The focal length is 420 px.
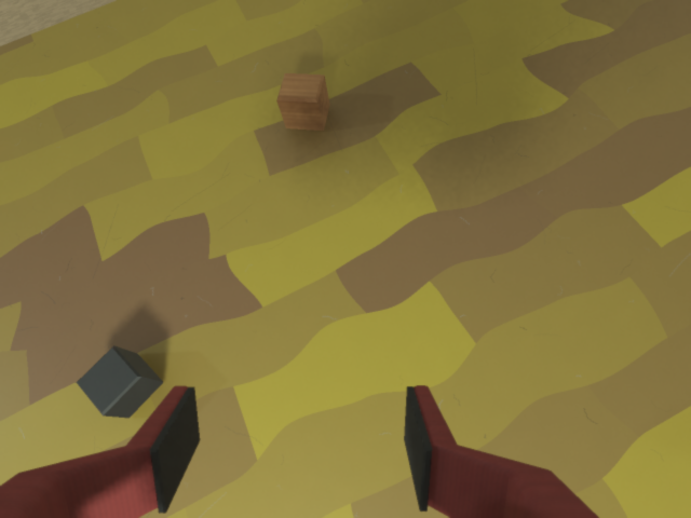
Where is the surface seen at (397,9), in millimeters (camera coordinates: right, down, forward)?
(42, -199, 331)

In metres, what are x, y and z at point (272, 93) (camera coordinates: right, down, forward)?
(-0.054, -0.123, 0.309)

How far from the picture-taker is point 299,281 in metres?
0.246

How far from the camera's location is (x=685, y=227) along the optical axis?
0.773 feet

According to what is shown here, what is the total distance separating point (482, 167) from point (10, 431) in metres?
0.313

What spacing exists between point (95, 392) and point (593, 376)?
0.249m

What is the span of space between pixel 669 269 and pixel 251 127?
27.3 cm

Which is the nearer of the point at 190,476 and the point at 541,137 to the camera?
the point at 190,476

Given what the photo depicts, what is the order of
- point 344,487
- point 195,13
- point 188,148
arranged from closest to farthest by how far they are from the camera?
point 344,487, point 188,148, point 195,13

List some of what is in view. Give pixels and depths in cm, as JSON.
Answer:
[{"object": "block", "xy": [303, 101], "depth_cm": 26.5}]

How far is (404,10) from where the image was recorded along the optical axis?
0.330m

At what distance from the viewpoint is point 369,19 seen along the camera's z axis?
0.330 m

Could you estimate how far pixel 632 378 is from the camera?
0.207m

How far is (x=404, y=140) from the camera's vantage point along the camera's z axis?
0.279 meters

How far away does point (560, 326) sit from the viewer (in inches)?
8.69

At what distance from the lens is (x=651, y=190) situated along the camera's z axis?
247mm

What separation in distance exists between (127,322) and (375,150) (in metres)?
0.188

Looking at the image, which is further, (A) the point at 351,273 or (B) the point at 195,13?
(B) the point at 195,13
